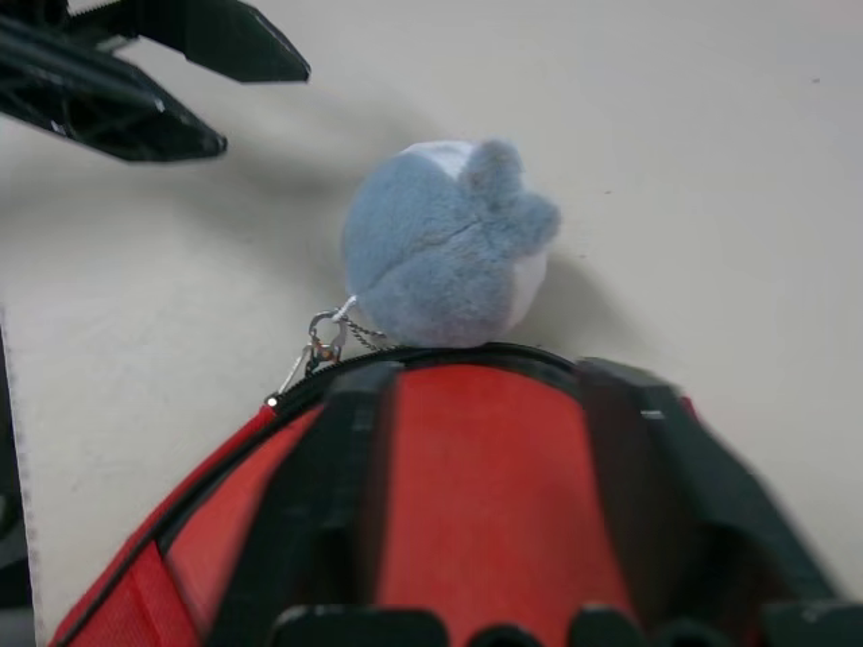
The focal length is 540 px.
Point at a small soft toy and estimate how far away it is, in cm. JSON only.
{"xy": [448, 236], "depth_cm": 16.1}
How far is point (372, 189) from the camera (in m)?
0.18
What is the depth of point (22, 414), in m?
0.21
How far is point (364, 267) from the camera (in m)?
0.18
